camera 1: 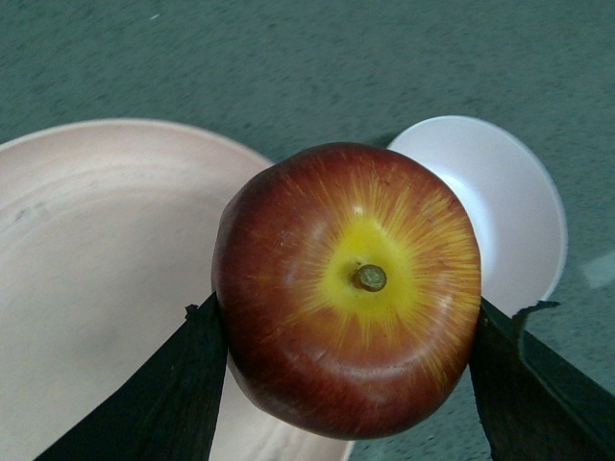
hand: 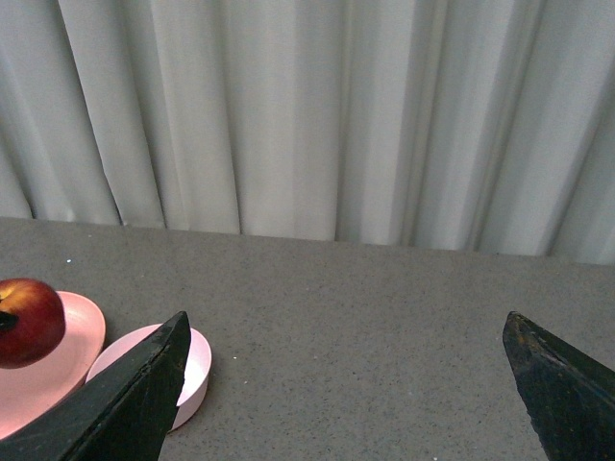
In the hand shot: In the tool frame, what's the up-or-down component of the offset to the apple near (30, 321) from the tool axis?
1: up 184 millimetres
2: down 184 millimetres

2

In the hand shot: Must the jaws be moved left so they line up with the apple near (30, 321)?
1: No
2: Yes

2

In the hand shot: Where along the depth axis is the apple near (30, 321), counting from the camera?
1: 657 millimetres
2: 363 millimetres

2

